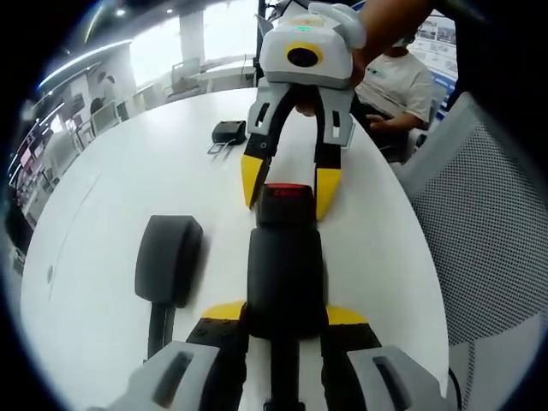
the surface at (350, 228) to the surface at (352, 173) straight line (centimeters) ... 8.9
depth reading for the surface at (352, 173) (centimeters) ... 21.8
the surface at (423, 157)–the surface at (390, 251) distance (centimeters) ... 15.4
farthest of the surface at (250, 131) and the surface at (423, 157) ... surface at (423, 157)
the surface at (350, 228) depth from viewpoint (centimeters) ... 16.8
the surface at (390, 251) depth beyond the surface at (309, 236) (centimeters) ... 2.4
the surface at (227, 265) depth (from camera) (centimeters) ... 14.3
